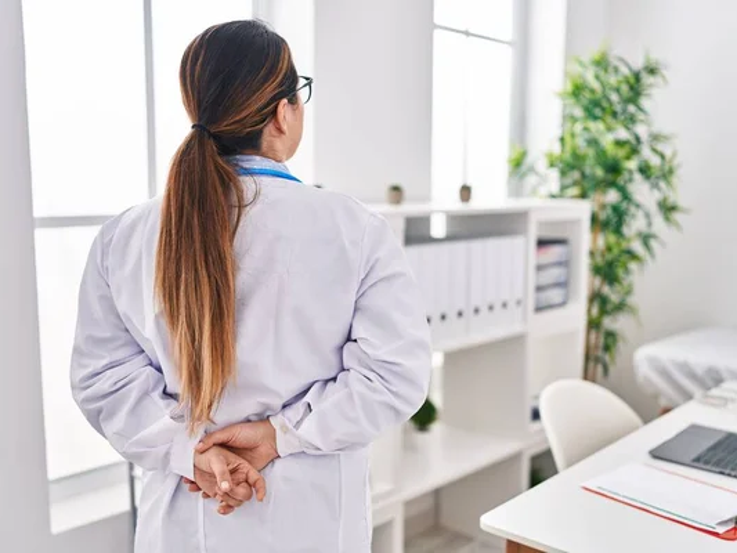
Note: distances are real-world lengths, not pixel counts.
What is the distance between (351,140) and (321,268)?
1.35 m

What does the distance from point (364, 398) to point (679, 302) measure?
2.66 m

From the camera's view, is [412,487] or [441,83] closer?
[412,487]

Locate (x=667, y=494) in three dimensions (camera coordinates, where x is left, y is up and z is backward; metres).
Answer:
(-0.61, -0.45, -1.59)

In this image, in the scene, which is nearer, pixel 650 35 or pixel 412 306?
pixel 412 306

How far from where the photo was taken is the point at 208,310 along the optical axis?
1.07 metres

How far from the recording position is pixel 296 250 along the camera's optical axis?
1103 mm

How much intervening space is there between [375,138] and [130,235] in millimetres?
1399

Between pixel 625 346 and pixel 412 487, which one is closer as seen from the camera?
pixel 412 487

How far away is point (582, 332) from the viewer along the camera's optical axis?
9.74 feet

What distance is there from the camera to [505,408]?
2.74m

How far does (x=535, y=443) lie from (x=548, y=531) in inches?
52.7

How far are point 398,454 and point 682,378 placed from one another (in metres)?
1.15

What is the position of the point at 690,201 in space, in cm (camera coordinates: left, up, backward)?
(-138, 32, -332)

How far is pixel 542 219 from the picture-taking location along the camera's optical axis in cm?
266

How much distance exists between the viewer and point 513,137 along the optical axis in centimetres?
346

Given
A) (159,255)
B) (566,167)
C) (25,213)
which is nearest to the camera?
(159,255)

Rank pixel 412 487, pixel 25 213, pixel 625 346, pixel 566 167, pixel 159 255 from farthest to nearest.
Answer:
pixel 625 346 → pixel 566 167 → pixel 412 487 → pixel 25 213 → pixel 159 255

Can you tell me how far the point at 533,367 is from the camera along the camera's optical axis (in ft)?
9.70

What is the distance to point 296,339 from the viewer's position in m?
1.12

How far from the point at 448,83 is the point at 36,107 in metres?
1.67

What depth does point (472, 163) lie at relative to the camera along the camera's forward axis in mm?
3241

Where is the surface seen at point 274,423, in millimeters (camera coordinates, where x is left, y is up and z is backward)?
(139, -218, -1135)
